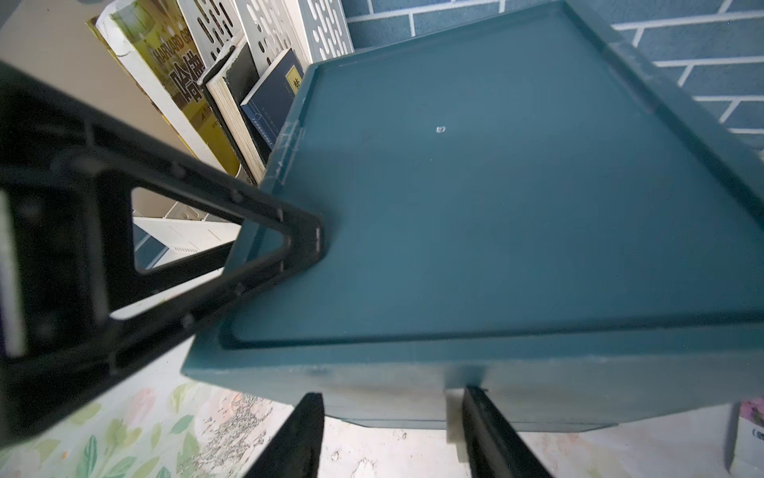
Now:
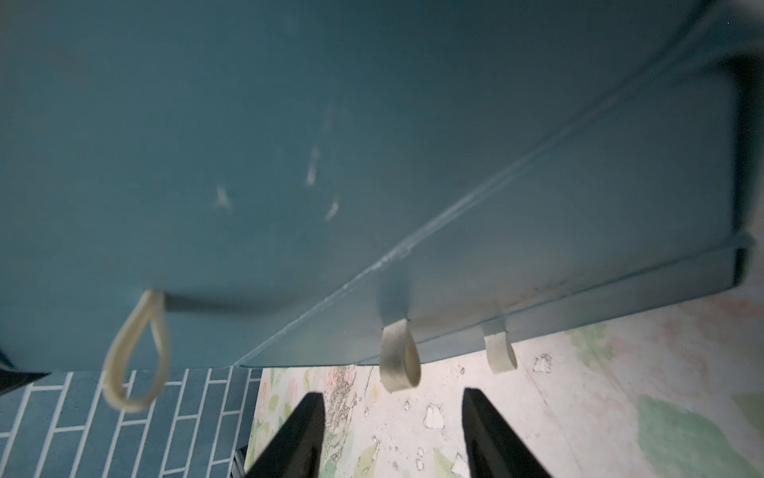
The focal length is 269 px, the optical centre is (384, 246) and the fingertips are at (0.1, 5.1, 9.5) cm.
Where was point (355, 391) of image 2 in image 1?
[265, 428]
